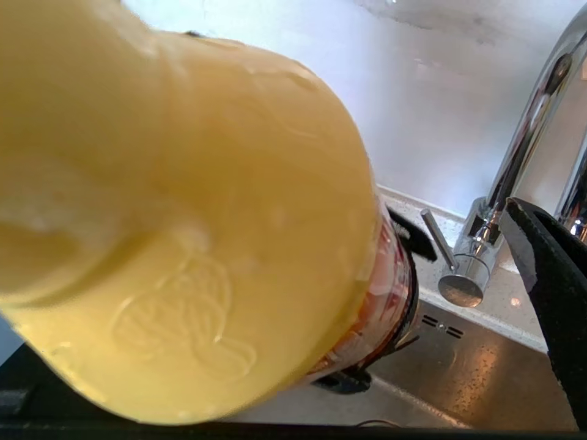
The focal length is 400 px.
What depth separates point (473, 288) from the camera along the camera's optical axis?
384 millimetres

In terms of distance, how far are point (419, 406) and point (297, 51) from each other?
53.0cm

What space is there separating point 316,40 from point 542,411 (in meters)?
0.527

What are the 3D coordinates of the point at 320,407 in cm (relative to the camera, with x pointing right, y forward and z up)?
(3.9, 54.9, -26.3)

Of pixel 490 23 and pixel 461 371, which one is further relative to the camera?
pixel 461 371

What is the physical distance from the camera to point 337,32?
1.493 ft

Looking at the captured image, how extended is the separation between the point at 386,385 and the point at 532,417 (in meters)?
0.201

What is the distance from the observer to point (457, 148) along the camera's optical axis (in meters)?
0.447

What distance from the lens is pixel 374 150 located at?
0.514 meters

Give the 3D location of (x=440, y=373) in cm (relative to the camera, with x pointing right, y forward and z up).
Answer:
(20.0, 51.6, -20.7)

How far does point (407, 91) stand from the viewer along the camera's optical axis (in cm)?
44.6

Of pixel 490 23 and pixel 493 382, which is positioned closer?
pixel 490 23

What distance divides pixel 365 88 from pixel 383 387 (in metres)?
0.437

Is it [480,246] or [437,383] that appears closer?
[480,246]

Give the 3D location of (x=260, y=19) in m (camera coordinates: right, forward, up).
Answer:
(-0.041, 0.506, 0.257)

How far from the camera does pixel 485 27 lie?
36.5cm

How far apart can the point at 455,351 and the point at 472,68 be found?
1.092 feet

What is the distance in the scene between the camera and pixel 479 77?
393 mm

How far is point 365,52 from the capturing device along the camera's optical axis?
448mm

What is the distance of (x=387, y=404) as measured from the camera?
1.896 ft

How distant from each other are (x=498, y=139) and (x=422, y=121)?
3.40 inches
